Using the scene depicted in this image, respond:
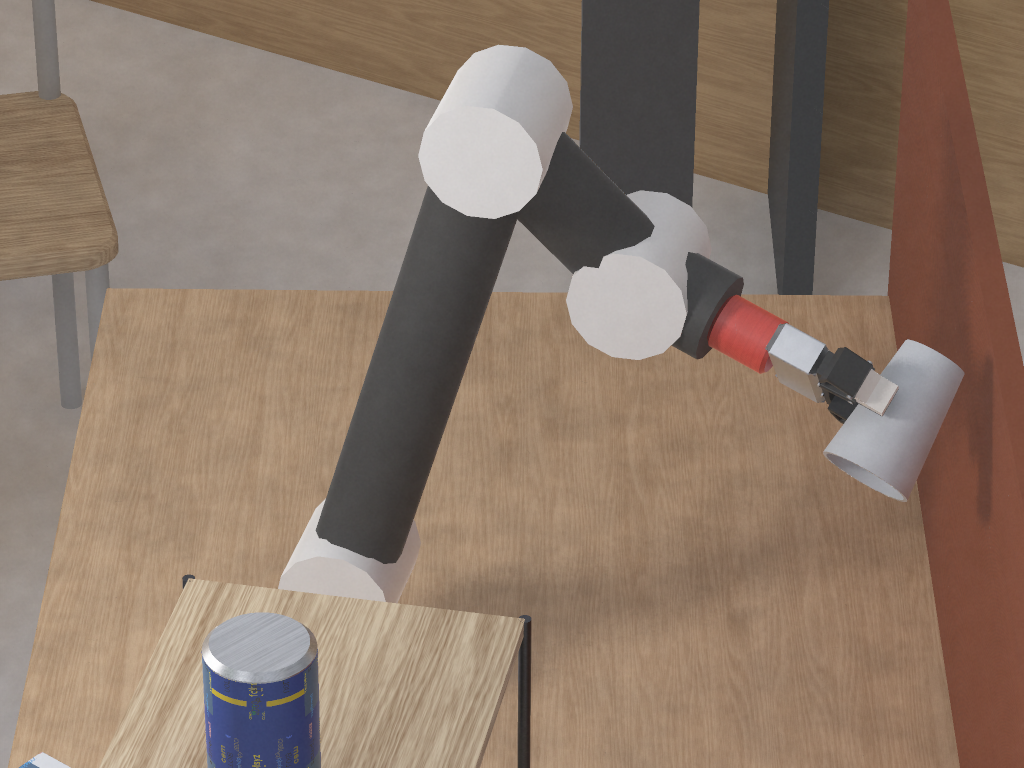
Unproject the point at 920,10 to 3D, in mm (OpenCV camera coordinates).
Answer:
(360, -329, 3199)

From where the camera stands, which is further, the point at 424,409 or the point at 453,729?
the point at 424,409

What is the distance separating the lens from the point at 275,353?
11.046 ft

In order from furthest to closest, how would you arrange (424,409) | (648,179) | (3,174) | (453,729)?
(3,174)
(648,179)
(424,409)
(453,729)

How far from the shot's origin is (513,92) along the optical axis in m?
2.58

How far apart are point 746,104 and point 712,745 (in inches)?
97.66

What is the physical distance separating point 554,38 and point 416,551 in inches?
101.70

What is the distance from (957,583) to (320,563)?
0.51m

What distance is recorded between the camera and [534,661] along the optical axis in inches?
116.68

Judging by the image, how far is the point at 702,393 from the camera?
10.865ft

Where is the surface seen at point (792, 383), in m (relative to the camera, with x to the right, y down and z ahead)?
(0.209, 0.000, 2.702)

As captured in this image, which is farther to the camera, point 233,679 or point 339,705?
point 339,705

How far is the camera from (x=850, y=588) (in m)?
3.05

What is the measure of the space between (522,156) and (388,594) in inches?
16.43

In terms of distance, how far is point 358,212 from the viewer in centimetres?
525.0

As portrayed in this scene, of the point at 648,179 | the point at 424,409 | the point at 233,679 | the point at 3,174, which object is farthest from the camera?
the point at 3,174

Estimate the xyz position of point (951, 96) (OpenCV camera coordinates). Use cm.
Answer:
(36.4, -23.8, 300.6)

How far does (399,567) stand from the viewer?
283.7 cm

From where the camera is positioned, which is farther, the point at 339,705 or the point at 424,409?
the point at 424,409

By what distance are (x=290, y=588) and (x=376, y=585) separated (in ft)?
0.23

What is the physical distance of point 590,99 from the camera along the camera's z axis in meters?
3.58

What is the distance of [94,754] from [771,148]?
2545 mm

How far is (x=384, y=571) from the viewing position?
2.81 meters
